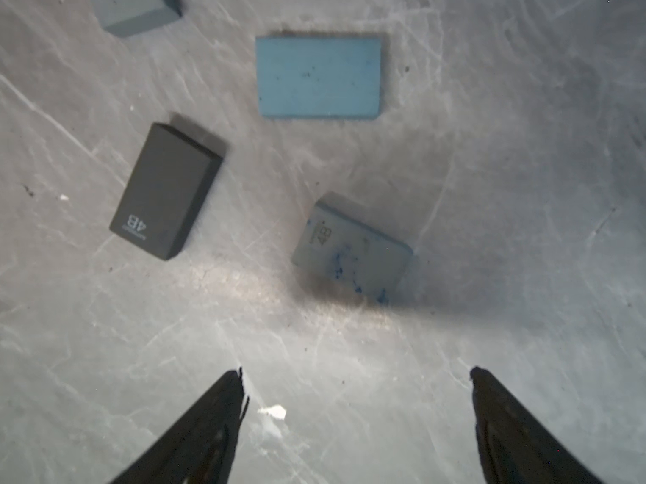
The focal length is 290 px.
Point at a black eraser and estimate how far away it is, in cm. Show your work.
Location: (175, 170)
Endpoints: (139, 247), (189, 138)
Apparent size = sqrt((189 - 139)^2 + (247 - 138)^2) = 120 px
Actual size: about 4.5 cm
Distance from the camera = focal length * actual size / apparent size = 290 * 4.5 / 120 = 10.9 cm
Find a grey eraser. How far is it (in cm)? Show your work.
Location: (342, 250)
Endpoints: (303, 230), (399, 279)
Apparent size = sqrt((399 - 303)^2 + (279 - 230)^2) = 108 px
Actual size: about 4.3 cm
Distance from the camera = focal length * actual size / apparent size = 290 * 4.3 / 108 = 11.5 cm
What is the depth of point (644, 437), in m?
0.14
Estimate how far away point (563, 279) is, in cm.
12.8
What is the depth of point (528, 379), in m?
0.14
